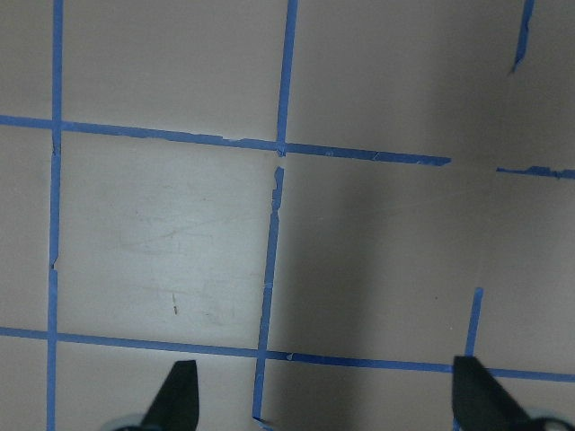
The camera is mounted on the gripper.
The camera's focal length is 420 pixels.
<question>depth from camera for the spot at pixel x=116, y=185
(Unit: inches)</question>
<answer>17.8</answer>
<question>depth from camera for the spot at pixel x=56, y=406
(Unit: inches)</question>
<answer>19.3</answer>
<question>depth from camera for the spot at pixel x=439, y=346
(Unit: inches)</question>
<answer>19.2</answer>
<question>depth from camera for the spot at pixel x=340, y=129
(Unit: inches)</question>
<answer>17.6</answer>
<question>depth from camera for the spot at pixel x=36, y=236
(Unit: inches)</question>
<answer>18.1</answer>
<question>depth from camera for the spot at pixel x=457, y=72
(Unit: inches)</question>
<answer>17.3</answer>
